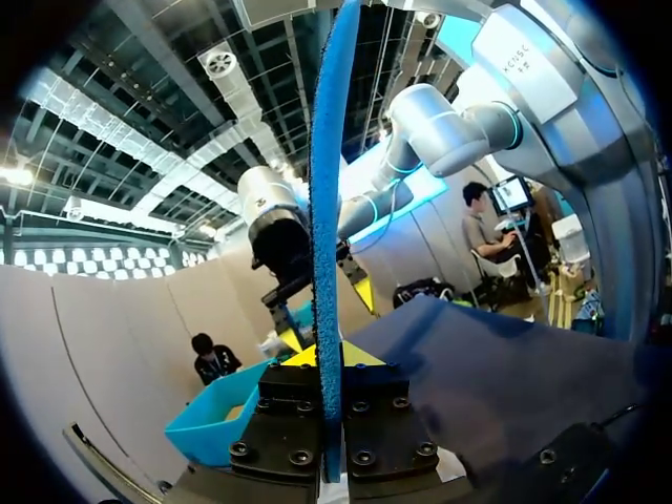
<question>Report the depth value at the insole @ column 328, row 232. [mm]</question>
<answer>60 mm.</answer>
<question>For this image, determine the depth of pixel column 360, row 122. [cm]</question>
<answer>679.5 cm.</answer>
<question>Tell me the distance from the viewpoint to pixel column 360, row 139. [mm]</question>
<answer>7503 mm.</answer>
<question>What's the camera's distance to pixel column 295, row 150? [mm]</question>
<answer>6733 mm.</answer>
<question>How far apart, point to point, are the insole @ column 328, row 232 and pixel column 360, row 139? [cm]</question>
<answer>872.7 cm.</answer>
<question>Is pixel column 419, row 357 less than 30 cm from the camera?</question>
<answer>No.</answer>
